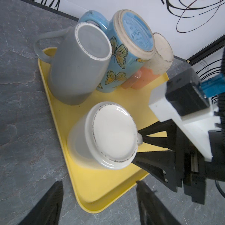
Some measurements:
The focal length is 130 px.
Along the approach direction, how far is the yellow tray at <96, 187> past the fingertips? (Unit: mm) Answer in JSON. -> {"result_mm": 73}
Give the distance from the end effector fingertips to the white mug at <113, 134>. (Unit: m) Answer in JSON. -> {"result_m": 0.060}
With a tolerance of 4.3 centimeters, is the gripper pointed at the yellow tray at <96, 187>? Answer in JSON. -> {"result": false}
